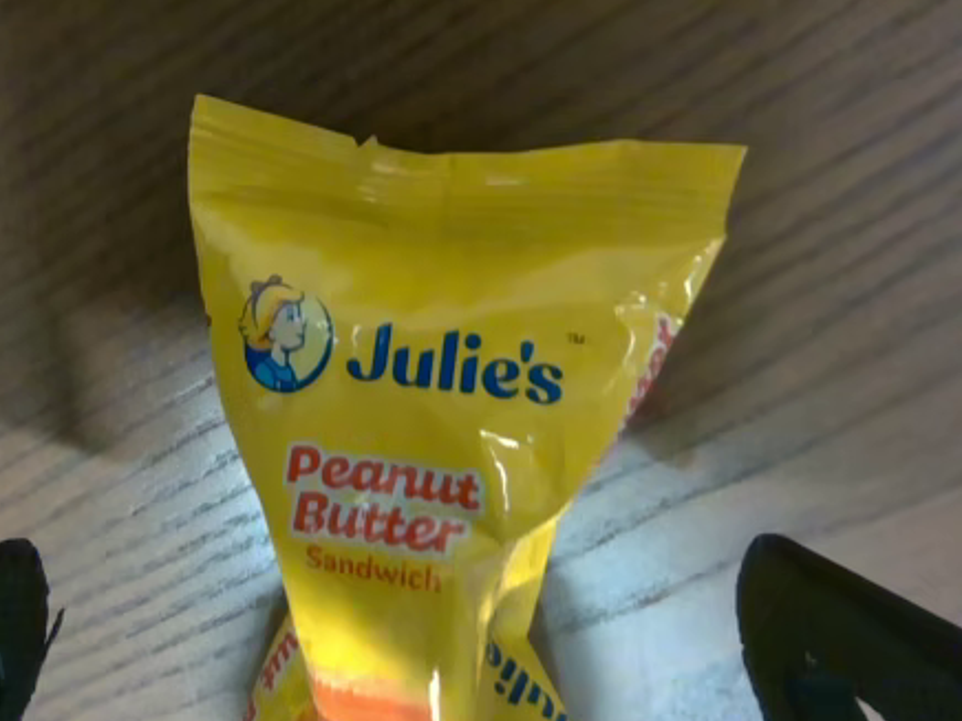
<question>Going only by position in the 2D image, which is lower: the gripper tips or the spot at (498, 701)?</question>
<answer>The spot at (498, 701)</answer>
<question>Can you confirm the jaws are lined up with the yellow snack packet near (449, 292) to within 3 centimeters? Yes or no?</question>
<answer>No</answer>
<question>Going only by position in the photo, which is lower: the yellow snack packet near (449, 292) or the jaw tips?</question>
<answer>The jaw tips</answer>
